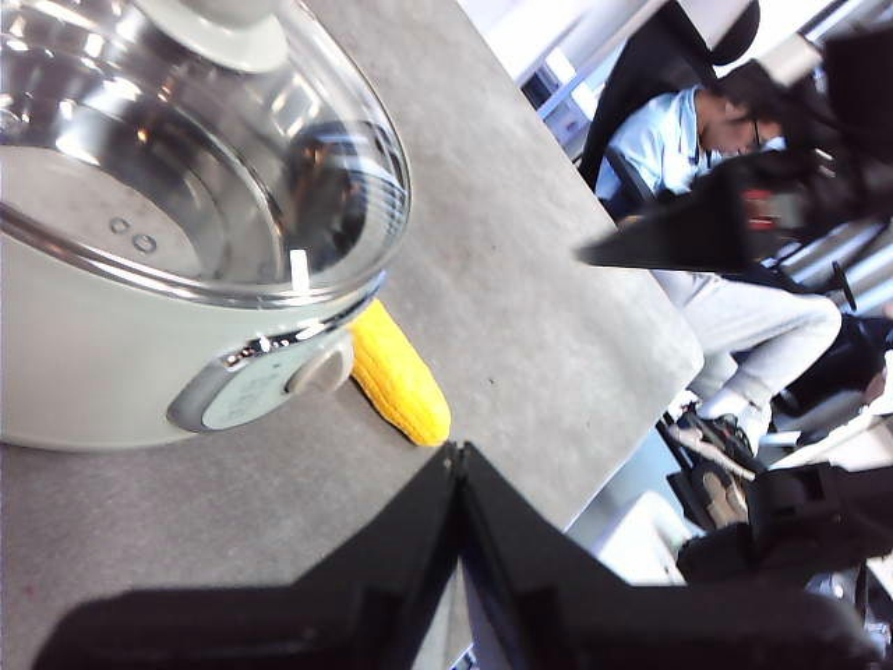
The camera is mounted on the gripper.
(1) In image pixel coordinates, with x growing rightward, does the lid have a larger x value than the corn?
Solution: No
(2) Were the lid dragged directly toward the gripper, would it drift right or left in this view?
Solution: Right
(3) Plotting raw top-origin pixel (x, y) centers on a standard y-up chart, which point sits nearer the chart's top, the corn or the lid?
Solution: The corn
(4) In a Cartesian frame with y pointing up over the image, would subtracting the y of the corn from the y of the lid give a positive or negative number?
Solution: Positive
